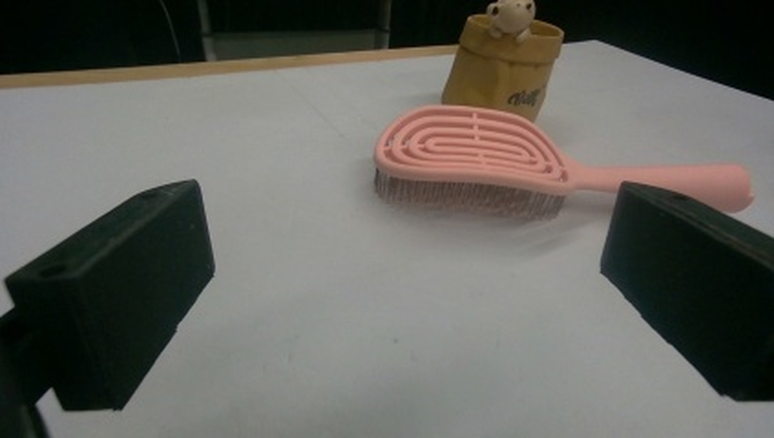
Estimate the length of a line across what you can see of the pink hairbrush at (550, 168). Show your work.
Physical span ≈ 22.1 cm
Endpoints: (377, 147), (748, 193)
Span in pixels = √((748 - 377)² + (193 - 147)²) = 374 px
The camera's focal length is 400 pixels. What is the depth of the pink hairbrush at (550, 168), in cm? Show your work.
Distance from the camera = focal length · physical span / span in pixels = 400 · 22.1 / 374 = 23.6 cm
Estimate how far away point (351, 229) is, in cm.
21.4
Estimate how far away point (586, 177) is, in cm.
23.2
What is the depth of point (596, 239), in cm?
22.8
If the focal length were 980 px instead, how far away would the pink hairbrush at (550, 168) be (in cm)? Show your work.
Distance from the camera = focal length · physical span / span in pixels = 980 · 22.1 / 374 = 57.9 cm
